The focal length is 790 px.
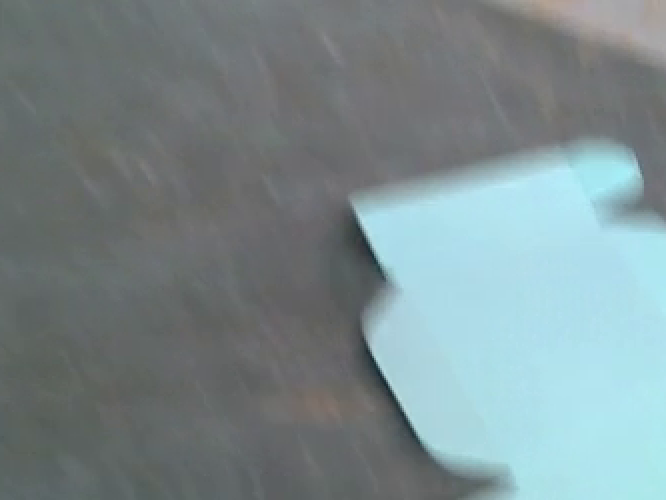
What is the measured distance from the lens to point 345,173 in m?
0.39

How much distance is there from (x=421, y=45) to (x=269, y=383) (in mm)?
243

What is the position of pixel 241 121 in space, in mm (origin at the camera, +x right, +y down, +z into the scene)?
(-43, -61, 382)

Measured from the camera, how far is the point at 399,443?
315mm

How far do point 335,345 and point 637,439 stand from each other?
0.15 meters

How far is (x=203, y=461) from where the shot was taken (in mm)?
286

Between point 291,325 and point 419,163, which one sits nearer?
point 291,325

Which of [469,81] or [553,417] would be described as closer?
[553,417]

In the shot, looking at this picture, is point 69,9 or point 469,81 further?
point 469,81

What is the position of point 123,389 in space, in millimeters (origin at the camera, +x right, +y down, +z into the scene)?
(-76, 51, 290)

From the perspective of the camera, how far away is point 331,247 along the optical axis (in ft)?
1.18

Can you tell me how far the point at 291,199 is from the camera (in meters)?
0.37

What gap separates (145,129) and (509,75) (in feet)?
0.75

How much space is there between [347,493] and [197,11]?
0.26 meters

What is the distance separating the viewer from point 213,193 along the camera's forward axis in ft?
1.16

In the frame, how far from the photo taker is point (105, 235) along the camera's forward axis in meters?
0.32

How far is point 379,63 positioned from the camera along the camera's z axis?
0.44 m

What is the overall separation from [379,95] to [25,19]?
17.6 cm

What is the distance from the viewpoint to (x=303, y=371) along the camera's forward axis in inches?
12.56

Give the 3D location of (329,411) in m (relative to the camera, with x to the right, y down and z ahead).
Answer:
(-0.001, 0.064, 0.313)

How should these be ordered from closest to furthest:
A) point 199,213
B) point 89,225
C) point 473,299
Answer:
point 89,225 → point 199,213 → point 473,299

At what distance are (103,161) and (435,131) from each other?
6.95 inches

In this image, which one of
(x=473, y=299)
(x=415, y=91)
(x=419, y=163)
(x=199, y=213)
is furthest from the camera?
(x=415, y=91)
